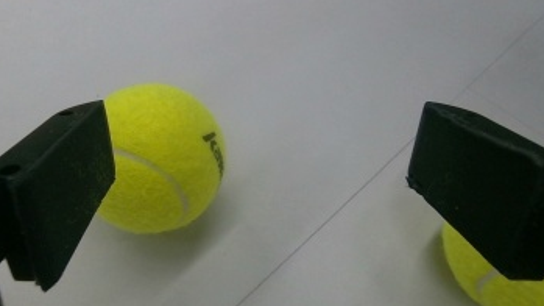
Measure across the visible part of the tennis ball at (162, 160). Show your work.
Physical span ≈ 5.9 cm
Endpoints: (159, 231), (167, 86)
Span in the image = √((167 − 159)² + (231 − 86)²) = 145 px
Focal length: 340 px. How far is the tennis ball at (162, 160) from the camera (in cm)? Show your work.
Distance from the camera = focal length × physical span / span in the image = 340 × 5.9 / 145 = 13.8 cm
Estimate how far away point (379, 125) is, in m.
0.22
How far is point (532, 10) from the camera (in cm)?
31.5
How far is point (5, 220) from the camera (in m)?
0.06
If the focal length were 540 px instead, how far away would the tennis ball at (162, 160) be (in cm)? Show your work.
Distance from the camera = focal length × physical span / span in the image = 540 × 5.9 / 145 = 22.0 cm
